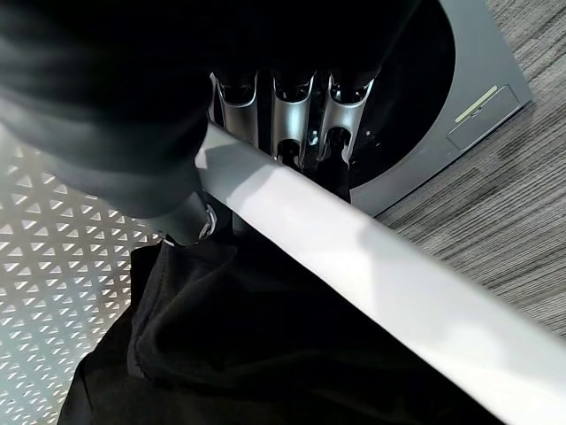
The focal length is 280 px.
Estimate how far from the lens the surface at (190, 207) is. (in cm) 8.5 centimeters
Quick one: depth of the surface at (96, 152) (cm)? 5.5 centimeters
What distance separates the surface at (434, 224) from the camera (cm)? 75.5 centimeters
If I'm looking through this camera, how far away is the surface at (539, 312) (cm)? 55.2 centimeters
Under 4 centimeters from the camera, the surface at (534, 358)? no
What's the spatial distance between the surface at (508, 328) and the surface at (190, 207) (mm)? 88 millimeters
